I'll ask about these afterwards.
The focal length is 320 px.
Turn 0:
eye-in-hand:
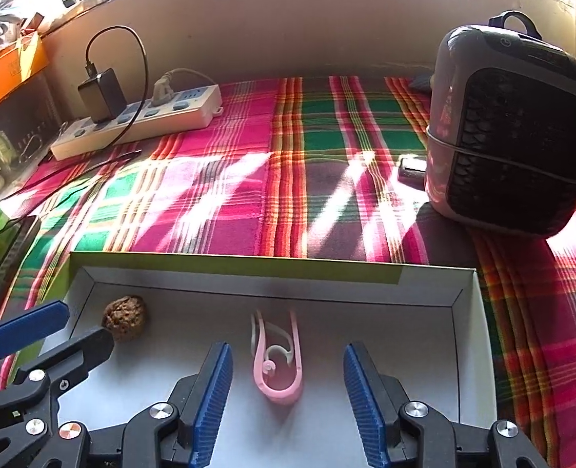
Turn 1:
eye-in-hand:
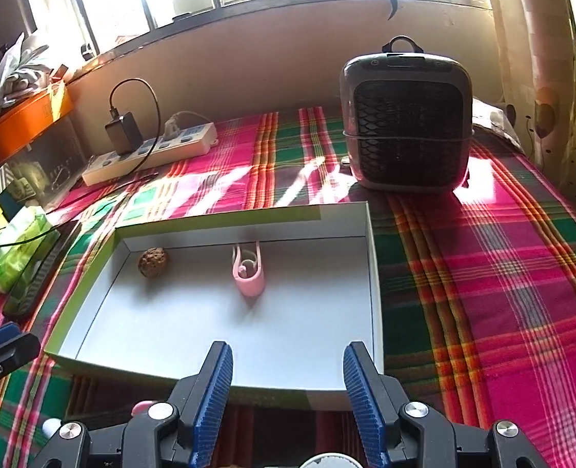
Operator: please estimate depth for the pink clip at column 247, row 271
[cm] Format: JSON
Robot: {"answer_cm": 24.0}
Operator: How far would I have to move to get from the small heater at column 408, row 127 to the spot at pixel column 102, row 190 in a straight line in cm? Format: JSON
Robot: {"answer_cm": 46.5}
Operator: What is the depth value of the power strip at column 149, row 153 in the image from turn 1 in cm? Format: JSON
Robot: {"answer_cm": 45.5}
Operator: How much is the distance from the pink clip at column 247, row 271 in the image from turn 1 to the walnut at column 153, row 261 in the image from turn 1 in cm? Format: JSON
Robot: {"answer_cm": 8.7}
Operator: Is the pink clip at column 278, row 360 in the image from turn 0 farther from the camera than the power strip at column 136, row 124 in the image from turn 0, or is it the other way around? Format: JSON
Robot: {"answer": "power strip"}
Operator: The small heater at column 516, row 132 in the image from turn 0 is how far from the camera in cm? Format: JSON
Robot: {"answer_cm": 13.2}
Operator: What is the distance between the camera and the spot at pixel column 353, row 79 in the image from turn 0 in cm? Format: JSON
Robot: {"answer_cm": 39.5}
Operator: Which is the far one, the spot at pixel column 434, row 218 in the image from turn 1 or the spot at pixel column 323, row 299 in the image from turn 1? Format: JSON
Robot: {"answer": "spot at pixel column 434, row 218 in the image from turn 1"}
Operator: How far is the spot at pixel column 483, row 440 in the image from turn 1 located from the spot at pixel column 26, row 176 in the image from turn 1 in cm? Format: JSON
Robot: {"answer_cm": 73.4}
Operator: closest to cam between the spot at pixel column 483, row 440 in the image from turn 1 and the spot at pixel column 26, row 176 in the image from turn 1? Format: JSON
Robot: {"answer": "spot at pixel column 483, row 440 in the image from turn 1"}
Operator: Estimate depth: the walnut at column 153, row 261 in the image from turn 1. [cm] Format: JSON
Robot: {"answer_cm": 25.4}
